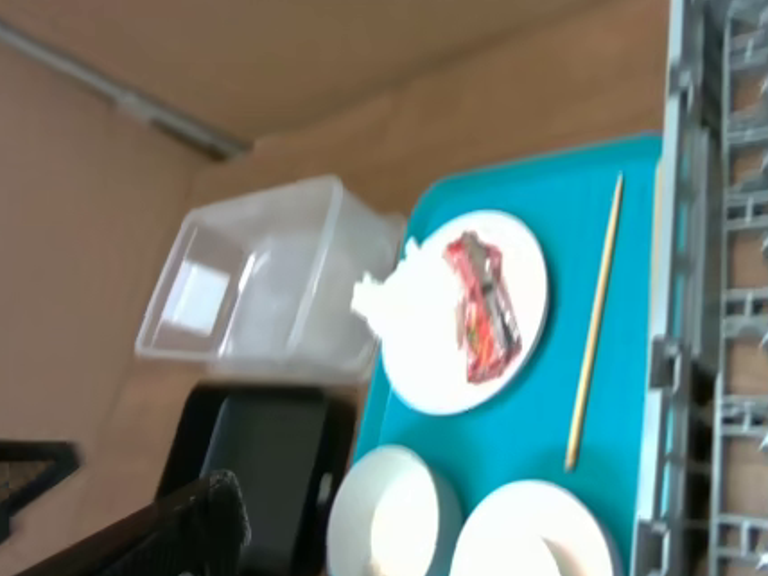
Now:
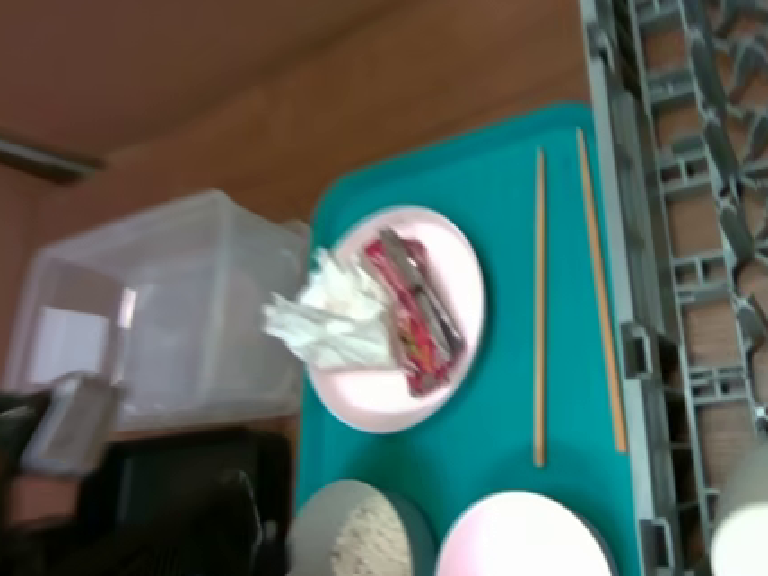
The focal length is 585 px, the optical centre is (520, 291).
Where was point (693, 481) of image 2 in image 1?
[708, 505]
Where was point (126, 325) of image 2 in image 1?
[241, 285]
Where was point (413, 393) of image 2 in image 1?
[469, 381]
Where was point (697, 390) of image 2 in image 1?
[728, 419]
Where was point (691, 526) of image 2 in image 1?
[701, 548]
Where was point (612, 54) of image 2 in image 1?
[693, 95]
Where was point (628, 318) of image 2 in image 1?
[661, 332]
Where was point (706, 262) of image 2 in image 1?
[757, 300]
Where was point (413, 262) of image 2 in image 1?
[489, 263]
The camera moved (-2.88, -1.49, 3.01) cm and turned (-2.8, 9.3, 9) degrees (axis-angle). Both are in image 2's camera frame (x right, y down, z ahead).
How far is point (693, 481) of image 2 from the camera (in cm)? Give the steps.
In image 1: (708, 505)
Lens distortion: small
Corrected for the turn = (708, 505) rotated by (2.8, -9.3, -9) degrees = (633, 442)
Parallax in x = 633 − 693 = -60 px
Pixels from centre = 633 − 520 = 113 px
Depth = (focal length × move right − pixels from centre × move ahead) / parallax = (585 × (-2.88) − 113 × 3.01) / (-60) = (-1684.8 − 340.13) / (-60) = -2024.93 / (-60) = 33.7 cm
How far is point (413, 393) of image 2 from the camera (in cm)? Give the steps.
In image 1: (469, 381)
Lens distortion: small
Corrected for the turn = (469, 381) rotated by (2.8, -9.3, -9) degrees = (385, 368)
Parallax in x = 385 − 413 = -28 px
Pixels from centre = 385 − 520 = -135 px
Depth = (focal length × move right − pixels from centre × move ahead) / parallax = (585 × (-2.88) − (-135) × 3.01) / (-28) = (-1684.8 − (-406.35)) / (-28) = -1278.45 / (-28) = 45.7 cm
